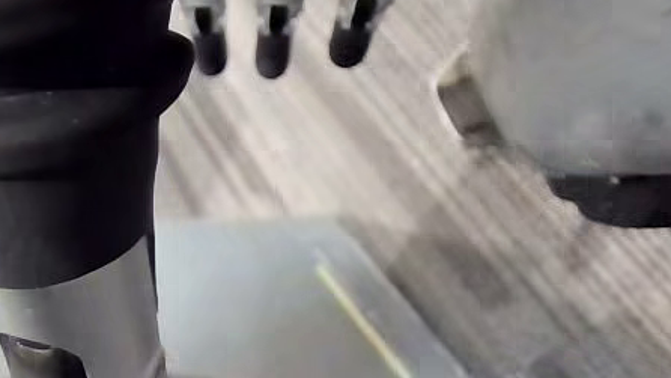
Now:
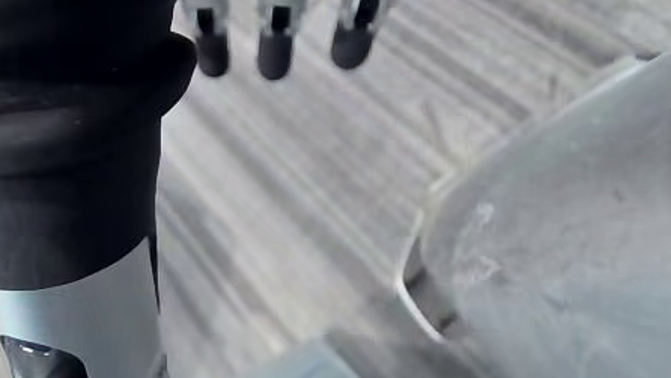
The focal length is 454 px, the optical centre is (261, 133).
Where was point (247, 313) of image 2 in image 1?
[247, 193]
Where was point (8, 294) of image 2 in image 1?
on the gripper
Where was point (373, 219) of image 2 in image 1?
[413, 103]
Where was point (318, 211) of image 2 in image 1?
[348, 91]
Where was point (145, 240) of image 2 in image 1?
on the gripper
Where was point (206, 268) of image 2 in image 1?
[208, 143]
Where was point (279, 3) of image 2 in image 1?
on the gripper
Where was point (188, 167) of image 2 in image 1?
hidden
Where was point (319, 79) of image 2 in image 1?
out of view
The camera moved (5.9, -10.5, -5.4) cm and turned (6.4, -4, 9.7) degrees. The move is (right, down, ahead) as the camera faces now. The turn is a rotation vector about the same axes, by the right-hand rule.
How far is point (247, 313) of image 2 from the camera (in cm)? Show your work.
In image 1: (247, 193)
Lens distortion: small
Without the rotation = (247, 193) rotated by (-6.4, 4, -9.7) degrees = (294, 244)
Parallax in y = 244 - 313 = -69 px
Pixels from centre = 244 - 133 = 111 px
Depth = (focal length * move down - pixels from centre * move ahead) / parallax = (454 * (-10.5) - 111 * (-5.4)) / (-69) = (-4767 - (-599.4)) / (-69) = -4167.6 / (-69) = 60.4 cm
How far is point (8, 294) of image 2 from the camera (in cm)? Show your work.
In image 1: it moves with the camera, so can't triangulate
Depth ≈ 6.6 cm
